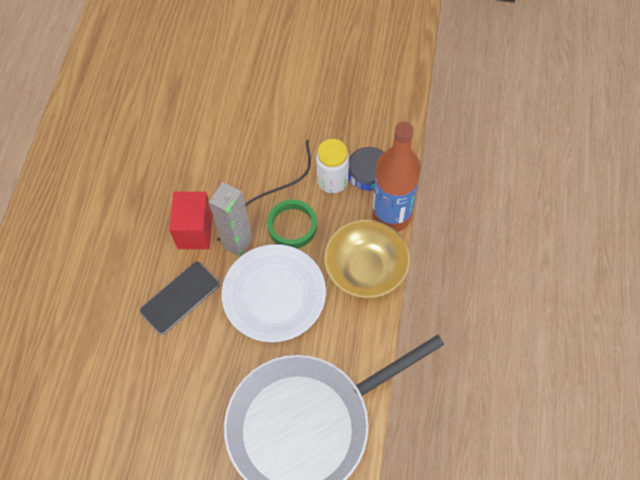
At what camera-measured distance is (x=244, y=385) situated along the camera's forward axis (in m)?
1.313

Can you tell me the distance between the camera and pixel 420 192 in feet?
8.302

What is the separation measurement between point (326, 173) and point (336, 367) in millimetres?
366

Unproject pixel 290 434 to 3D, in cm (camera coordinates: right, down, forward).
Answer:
(-5.0, 33.3, 131.1)

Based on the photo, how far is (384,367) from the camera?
4.298 ft

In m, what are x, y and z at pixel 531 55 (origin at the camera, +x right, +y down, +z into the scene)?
(0.761, -0.664, 2.757)

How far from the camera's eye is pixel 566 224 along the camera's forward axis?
247.1 centimetres

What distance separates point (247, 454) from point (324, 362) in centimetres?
20.2

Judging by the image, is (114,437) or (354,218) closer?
(114,437)

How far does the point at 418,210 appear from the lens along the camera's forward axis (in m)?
2.502

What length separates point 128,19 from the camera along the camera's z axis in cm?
170.6

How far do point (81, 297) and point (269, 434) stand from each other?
0.439 metres

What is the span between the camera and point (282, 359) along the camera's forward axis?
52.21 inches

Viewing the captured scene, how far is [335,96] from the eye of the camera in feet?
5.277

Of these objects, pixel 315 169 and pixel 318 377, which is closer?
pixel 318 377

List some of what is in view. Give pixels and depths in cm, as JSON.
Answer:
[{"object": "jar", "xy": [332, 165], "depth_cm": 141.3}]

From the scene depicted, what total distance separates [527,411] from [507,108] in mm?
1053
